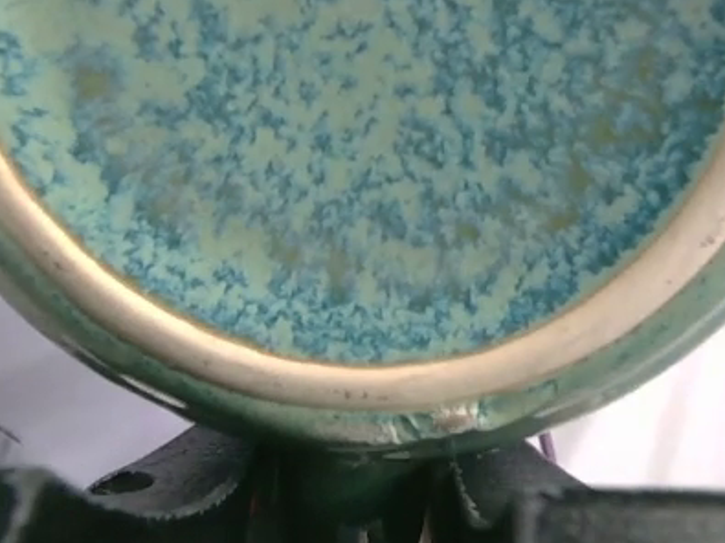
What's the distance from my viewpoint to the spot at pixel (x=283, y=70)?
7.5 cm.

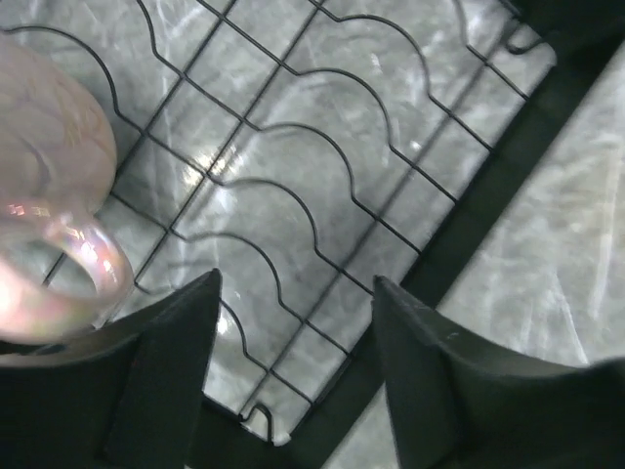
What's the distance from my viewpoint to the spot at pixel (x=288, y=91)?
22.4 cm.

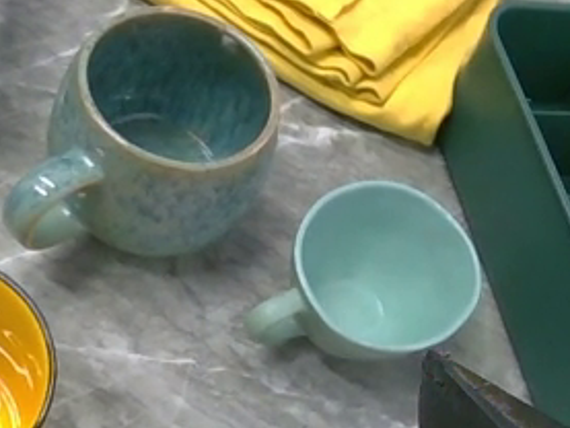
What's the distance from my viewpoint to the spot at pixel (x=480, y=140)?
46.6 cm.

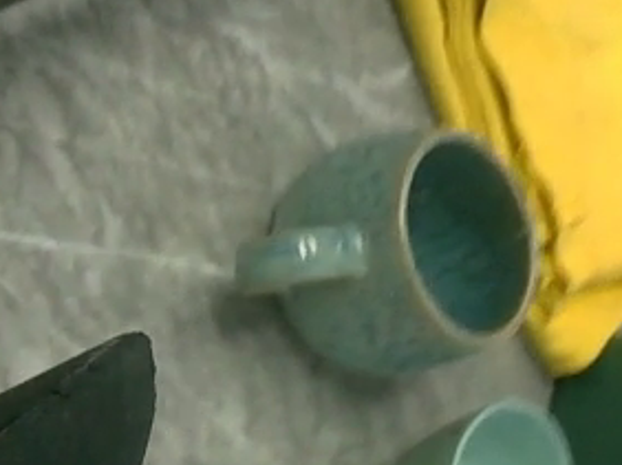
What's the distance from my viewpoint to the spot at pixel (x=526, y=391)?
50.5 cm.

